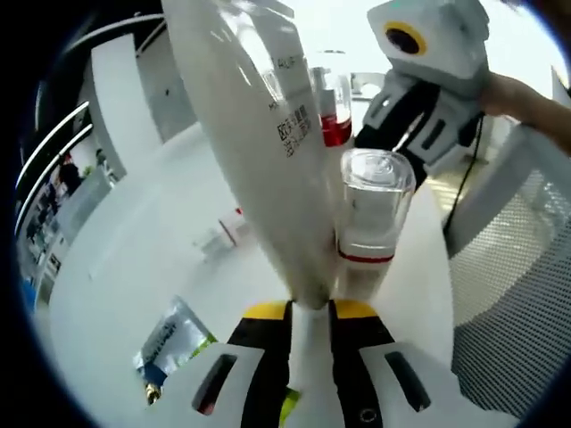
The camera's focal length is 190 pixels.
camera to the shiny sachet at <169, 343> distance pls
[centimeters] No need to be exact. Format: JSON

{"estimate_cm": 12}

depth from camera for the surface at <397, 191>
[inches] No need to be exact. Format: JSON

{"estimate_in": 2}

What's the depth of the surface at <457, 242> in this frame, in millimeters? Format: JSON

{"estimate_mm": 167}

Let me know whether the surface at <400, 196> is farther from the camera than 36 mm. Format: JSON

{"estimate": true}

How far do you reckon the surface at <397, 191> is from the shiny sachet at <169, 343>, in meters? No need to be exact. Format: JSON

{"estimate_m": 0.22}

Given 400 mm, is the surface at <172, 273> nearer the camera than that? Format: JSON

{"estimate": true}

